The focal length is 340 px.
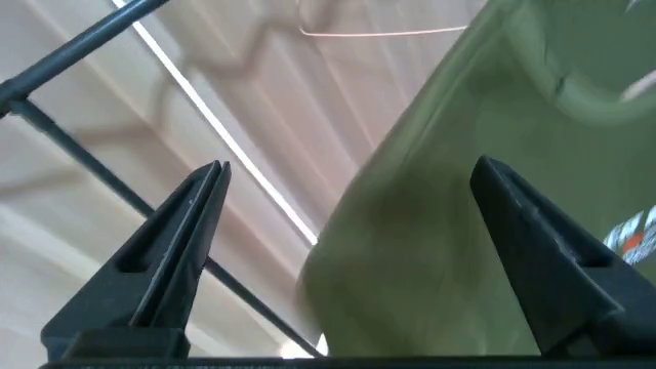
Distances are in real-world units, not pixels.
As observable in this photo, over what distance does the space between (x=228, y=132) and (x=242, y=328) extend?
67.9cm

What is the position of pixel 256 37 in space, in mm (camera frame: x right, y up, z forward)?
(-134, 281, 647)

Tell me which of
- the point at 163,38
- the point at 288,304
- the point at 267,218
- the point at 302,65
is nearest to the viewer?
the point at 163,38

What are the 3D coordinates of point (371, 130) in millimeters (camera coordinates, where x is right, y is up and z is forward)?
(114, 135, 858)

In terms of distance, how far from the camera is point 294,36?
2.221ft

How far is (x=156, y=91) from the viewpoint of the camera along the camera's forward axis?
0.63 meters

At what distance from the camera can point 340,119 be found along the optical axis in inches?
31.66

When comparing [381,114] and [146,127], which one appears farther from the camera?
[381,114]

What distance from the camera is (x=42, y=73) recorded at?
1.340ft

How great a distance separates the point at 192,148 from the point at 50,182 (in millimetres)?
271

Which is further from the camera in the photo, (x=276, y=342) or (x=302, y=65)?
(x=276, y=342)

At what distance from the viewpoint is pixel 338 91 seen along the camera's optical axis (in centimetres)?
77.3

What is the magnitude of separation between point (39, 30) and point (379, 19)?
613 millimetres

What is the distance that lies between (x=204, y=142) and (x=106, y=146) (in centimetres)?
18.1

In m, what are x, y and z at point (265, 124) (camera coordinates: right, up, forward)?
(-0.131, 0.129, 0.735)

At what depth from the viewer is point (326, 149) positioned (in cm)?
82.9

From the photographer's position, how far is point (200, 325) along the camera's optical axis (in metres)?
0.95

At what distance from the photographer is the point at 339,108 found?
792 millimetres

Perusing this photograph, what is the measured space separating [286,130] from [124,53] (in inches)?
13.20

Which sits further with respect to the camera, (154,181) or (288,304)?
(288,304)

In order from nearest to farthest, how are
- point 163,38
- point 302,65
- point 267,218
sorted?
point 163,38
point 302,65
point 267,218

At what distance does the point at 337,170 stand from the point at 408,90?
266mm

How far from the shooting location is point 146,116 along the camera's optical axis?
26.53 inches
